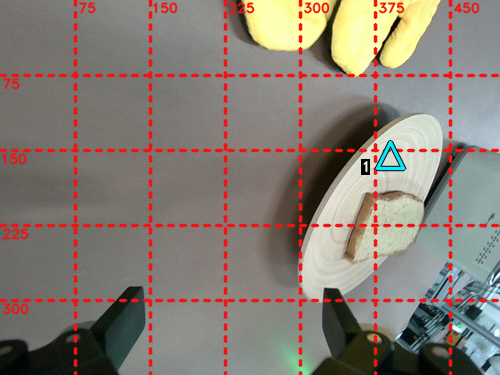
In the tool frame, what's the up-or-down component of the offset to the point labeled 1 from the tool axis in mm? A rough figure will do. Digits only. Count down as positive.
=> -88
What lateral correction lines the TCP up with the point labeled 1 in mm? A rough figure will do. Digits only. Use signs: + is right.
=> 199
